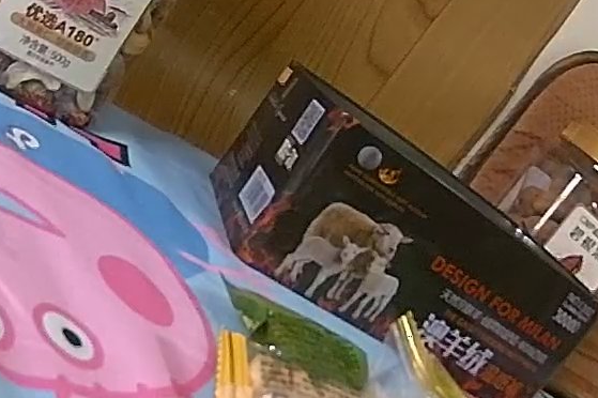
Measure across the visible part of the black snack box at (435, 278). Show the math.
Physical size ≈ 22.6 cm
Edge pixels: (239, 138), (557, 366)
Size in pixels = √((557 - 239)² + (366 - 138)²) = 391 px
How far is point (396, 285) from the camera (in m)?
0.40
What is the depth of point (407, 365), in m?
0.24
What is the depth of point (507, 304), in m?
0.41
